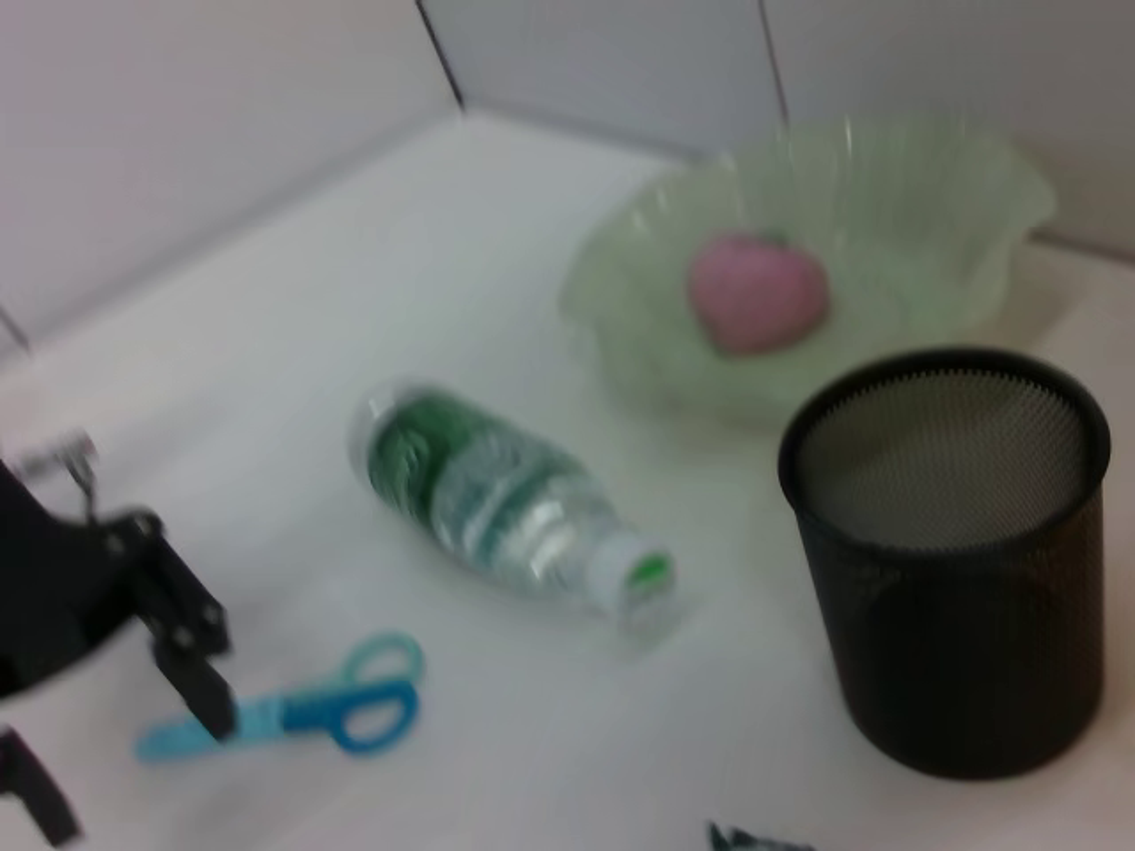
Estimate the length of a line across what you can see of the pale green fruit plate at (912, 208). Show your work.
Real size ≈ 21.4 cm
Edges: (597, 353), (1025, 159)
Size in the image = √((1025 - 597)² + (353 - 159)²) = 470 px
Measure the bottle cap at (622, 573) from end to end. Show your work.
Real size ≈ 3.1 cm
Edges: (593, 557), (665, 598)
Size in the image = √((665 - 593)² + (598 - 557)²) = 83 px
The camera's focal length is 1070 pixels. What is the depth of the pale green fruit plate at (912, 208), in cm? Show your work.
Distance from the camera = focal length · real size / size in the image = 1070 · 21.4 / 470 = 48.7 cm
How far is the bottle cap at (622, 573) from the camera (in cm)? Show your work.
Distance from the camera = focal length · real size / size in the image = 1070 · 3.1 / 83 = 40.0 cm
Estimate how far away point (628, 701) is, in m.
0.384
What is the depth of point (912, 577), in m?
0.272
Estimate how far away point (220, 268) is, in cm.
83.0
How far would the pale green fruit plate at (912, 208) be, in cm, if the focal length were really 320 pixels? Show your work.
Distance from the camera = focal length · real size / size in the image = 320 · 21.4 / 470 = 14.6 cm
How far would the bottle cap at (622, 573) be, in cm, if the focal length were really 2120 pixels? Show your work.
Distance from the camera = focal length · real size / size in the image = 2120 · 3.1 / 83 = 79.2 cm
